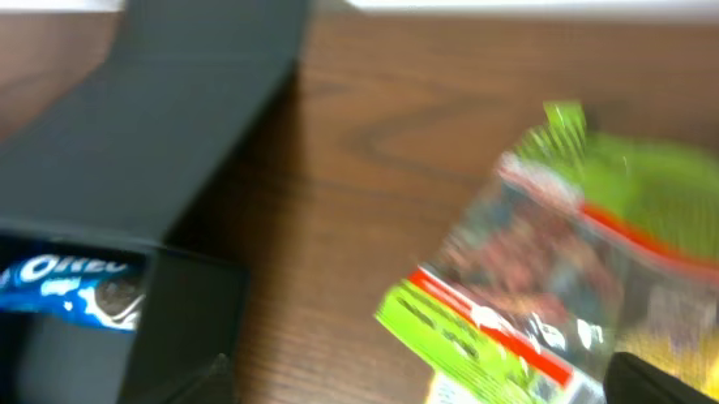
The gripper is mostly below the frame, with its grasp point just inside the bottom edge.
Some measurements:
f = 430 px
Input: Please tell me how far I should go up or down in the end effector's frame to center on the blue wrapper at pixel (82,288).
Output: down: 7.4 centimetres
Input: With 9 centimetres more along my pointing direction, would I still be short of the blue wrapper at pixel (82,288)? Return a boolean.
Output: true
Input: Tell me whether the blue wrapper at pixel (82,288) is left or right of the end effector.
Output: left
